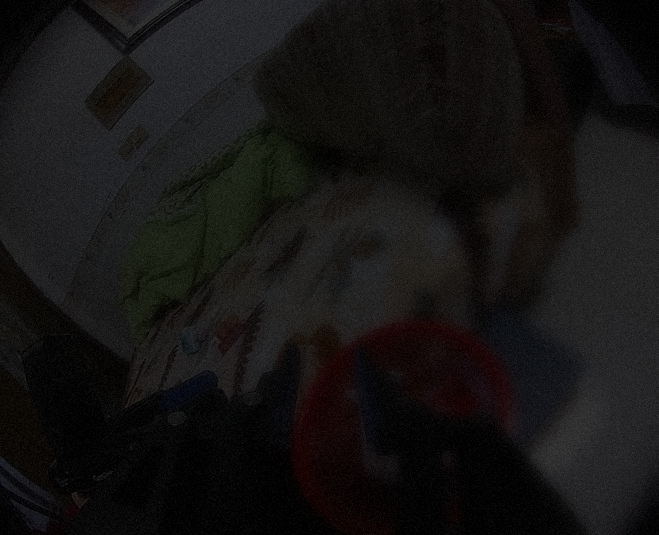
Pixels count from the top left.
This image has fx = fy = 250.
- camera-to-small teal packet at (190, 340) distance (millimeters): 533
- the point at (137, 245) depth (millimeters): 841
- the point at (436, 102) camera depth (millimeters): 200
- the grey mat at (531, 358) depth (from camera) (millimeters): 261
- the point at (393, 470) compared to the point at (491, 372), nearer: point at (491, 372)
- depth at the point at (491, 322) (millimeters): 334
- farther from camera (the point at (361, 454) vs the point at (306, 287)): point at (306, 287)
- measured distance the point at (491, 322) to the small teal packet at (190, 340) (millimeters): 622
